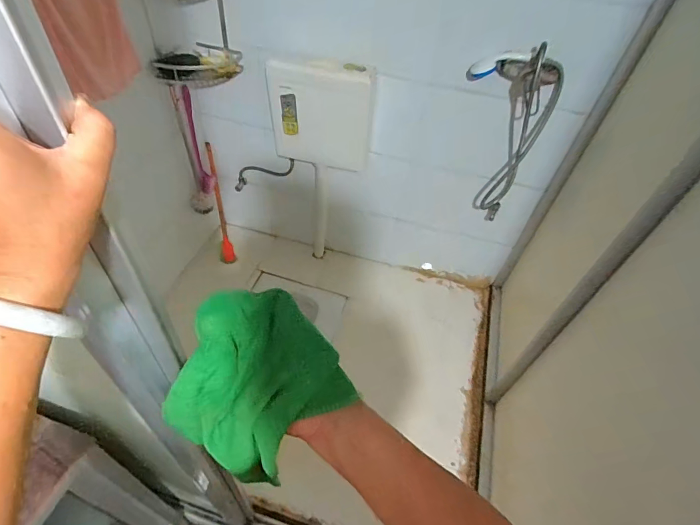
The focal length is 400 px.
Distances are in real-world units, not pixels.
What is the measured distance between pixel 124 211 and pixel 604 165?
1.559 meters

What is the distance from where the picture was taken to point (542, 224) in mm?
1566

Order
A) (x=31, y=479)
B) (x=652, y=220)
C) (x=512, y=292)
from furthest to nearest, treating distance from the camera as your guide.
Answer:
1. (x=512, y=292)
2. (x=652, y=220)
3. (x=31, y=479)

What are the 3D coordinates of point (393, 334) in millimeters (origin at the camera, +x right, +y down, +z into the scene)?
(193, 324, 1772)

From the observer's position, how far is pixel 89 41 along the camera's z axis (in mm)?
967

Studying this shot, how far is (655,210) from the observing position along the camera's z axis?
2.713 ft

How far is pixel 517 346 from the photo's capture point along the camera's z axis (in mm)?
1523

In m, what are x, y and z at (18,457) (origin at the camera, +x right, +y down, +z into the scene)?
(-0.183, 0.108, 0.218)

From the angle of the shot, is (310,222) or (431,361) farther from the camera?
(310,222)

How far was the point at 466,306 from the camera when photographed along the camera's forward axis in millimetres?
1806

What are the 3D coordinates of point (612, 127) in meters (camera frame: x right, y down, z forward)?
(0.794, -0.408, 1.196)

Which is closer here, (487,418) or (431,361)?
(487,418)

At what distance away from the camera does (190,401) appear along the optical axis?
38.0cm

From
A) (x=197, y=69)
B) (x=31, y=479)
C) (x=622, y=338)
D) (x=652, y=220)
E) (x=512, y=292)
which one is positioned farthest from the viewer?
(x=512, y=292)

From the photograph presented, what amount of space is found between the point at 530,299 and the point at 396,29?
155.4cm

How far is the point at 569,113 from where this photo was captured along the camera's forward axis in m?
1.394

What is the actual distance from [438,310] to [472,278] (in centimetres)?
23.6

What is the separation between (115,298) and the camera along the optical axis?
13.73 inches

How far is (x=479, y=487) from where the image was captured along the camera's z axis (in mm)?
1285

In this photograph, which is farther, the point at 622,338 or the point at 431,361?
the point at 431,361

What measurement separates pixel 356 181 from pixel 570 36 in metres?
0.952

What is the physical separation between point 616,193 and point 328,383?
3.286 ft

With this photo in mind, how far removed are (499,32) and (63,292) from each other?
2.011 metres
